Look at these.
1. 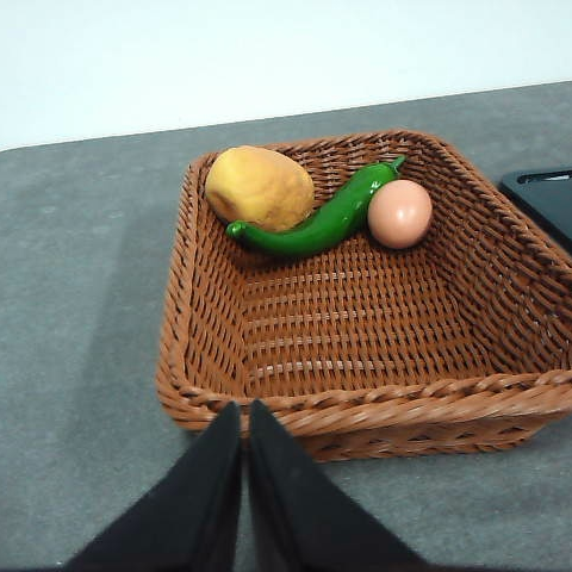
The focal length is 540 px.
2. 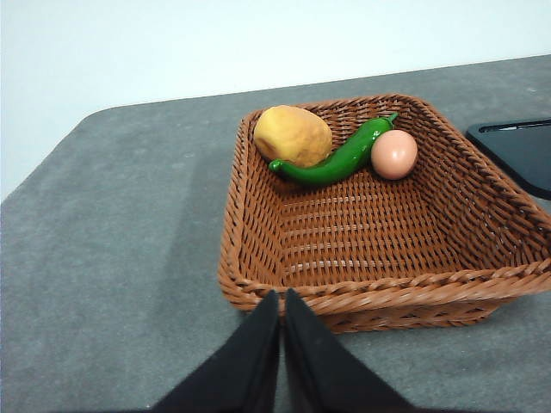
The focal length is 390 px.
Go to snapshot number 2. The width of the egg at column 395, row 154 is 41 mm.
